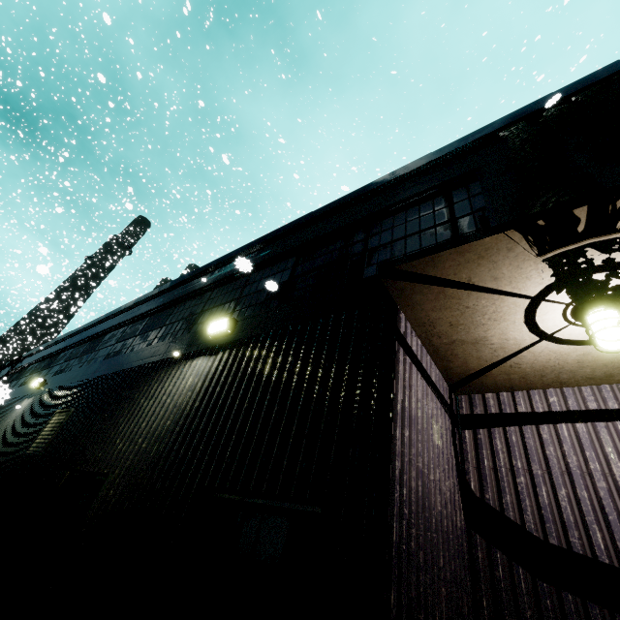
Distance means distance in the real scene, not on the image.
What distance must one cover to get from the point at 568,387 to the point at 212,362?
4614 millimetres

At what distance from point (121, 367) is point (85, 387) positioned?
4.59 ft

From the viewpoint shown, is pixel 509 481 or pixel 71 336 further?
pixel 71 336

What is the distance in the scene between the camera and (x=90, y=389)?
22.9ft

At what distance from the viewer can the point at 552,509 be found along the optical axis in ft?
10.1

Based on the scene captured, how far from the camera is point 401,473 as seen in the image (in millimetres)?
2363

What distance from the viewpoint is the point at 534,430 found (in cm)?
358

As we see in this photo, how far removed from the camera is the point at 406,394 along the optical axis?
2.83 meters

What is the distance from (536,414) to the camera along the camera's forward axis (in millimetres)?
3668

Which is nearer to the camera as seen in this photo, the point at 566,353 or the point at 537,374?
the point at 566,353

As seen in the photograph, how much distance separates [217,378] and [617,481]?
4481 mm

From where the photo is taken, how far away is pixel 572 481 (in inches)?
123

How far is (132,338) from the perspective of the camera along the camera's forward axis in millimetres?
8164

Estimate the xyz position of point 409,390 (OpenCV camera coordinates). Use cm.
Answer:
(93, 76, 292)

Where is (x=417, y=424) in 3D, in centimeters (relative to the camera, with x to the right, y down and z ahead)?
(99, 107, 288)

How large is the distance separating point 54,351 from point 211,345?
11.3 metres

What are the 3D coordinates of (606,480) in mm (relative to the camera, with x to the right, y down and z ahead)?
(2875, 1646, 3002)

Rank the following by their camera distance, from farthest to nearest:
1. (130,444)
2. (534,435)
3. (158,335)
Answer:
(158,335) > (130,444) > (534,435)

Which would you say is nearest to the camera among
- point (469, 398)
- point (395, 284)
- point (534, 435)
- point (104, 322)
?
point (395, 284)

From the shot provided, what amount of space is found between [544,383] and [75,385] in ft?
32.0

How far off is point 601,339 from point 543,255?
0.83 meters

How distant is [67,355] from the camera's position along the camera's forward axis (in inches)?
444

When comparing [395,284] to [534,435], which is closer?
[395,284]
